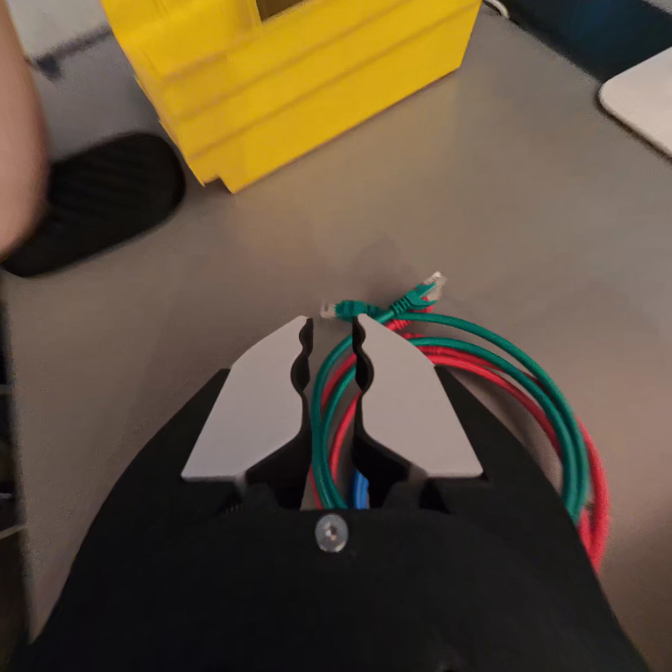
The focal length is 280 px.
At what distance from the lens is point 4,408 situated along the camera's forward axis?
33.8cm

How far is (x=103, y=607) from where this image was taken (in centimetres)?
4.2

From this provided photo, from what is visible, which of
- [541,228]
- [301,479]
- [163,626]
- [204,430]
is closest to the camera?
[163,626]

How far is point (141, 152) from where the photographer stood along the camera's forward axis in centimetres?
27.6

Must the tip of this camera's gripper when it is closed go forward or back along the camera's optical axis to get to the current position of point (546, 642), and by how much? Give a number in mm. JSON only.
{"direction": "back", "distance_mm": 106}

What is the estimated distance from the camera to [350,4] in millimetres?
188

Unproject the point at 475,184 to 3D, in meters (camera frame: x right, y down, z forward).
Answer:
(0.120, -0.131, 0.243)

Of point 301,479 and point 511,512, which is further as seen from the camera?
point 301,479

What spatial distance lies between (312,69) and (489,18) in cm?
25.9

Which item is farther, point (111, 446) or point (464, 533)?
point (111, 446)

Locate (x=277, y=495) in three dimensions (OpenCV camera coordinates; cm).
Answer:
(-3.6, 9.9, 17.5)

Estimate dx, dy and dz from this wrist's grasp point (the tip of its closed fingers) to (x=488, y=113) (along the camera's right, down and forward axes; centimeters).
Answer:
(14.5, -20.3, 12.2)

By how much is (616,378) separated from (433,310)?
12.2 cm

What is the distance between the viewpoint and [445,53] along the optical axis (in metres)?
0.262

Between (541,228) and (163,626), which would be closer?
(163,626)

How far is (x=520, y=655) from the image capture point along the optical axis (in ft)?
0.124

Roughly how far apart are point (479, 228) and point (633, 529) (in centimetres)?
21.4

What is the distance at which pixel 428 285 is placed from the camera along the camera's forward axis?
17.6cm

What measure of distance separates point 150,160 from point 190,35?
6.07 inches

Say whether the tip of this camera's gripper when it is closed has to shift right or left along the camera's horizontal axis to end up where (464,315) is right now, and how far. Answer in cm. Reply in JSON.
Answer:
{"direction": "right", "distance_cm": 9.6}

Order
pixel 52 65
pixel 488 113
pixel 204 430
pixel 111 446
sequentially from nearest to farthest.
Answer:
pixel 204 430
pixel 111 446
pixel 488 113
pixel 52 65

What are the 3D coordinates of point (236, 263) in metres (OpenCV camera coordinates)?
(-0.086, -0.063, 0.243)

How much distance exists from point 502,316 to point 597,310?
0.208 feet

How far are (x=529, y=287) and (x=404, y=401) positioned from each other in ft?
0.608

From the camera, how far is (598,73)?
0.267 metres

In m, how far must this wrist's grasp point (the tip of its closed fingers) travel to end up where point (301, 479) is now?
0.105

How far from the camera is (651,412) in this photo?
175mm
